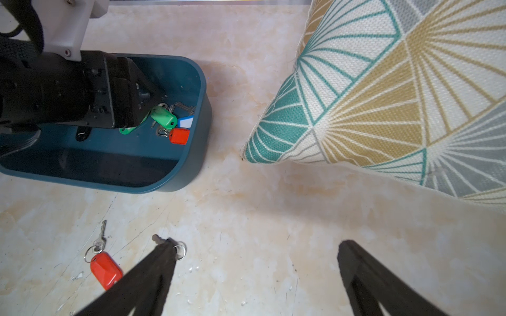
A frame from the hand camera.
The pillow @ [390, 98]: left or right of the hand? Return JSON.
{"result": "right"}

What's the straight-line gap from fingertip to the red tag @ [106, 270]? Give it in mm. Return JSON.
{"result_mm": 226}

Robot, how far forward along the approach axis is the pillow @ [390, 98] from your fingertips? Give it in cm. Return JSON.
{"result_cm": 6.3}

